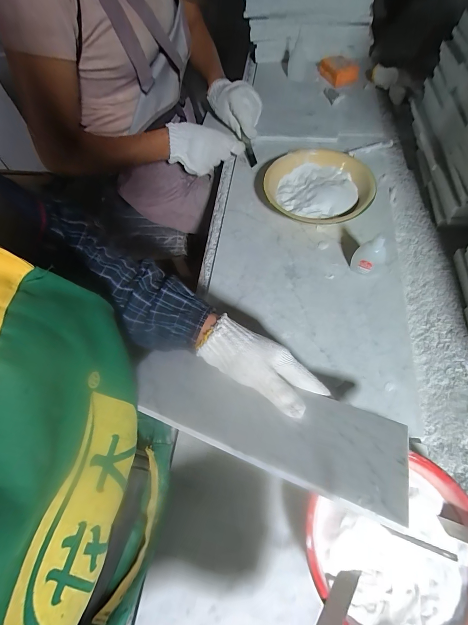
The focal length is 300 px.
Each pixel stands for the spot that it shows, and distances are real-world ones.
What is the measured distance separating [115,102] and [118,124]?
0.04 m

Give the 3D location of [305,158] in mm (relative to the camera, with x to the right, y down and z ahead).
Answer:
(134, -290, 562)

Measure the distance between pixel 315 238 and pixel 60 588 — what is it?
1.691ft

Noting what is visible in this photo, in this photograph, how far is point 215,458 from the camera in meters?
0.36

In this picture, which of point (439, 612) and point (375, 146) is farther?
point (375, 146)

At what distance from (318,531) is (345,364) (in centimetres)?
20.0

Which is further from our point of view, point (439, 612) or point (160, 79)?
point (160, 79)

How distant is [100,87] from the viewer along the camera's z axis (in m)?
0.55

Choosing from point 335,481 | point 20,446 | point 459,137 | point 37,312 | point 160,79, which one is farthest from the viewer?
point 160,79

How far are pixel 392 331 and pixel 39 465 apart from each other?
436mm

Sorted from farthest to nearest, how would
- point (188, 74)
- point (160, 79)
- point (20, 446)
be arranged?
point (188, 74) > point (160, 79) > point (20, 446)

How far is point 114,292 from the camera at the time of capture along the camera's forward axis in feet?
1.06

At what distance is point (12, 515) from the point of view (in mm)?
160

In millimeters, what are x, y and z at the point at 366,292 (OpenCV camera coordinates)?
(207, -31, 466)

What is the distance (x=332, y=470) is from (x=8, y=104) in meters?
2.09

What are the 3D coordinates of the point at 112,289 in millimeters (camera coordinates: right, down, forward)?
(-131, -25, 321)

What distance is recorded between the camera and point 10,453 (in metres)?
0.17

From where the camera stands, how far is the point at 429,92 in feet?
1.82

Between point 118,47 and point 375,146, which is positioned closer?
point 118,47

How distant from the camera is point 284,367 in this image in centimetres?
33.3

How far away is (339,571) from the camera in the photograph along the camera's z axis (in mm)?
284

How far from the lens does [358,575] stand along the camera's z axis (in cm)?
28.3

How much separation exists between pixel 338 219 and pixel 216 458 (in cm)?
40.6
